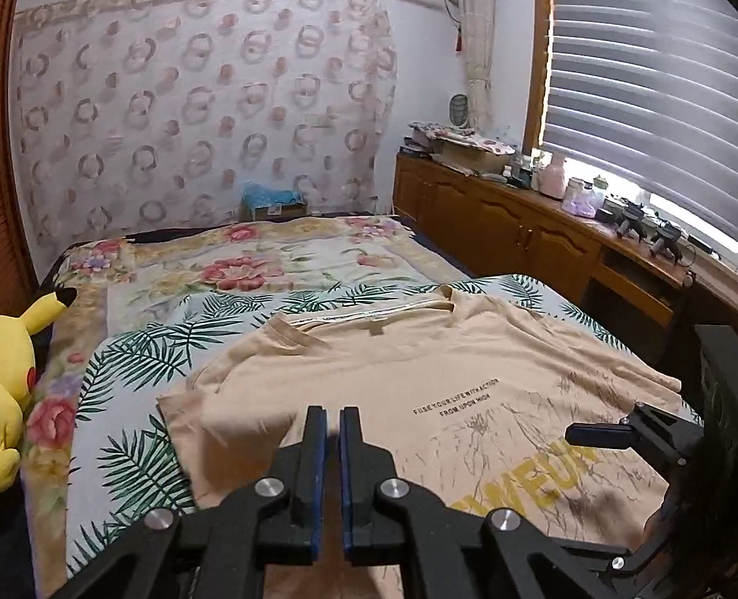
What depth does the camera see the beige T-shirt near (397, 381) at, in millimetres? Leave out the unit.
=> 328
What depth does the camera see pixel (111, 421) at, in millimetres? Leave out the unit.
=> 234
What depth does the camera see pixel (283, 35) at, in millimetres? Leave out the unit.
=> 1553
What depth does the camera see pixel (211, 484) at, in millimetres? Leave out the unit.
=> 197
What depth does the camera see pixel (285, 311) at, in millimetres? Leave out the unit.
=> 409
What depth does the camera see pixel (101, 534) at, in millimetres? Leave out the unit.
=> 148
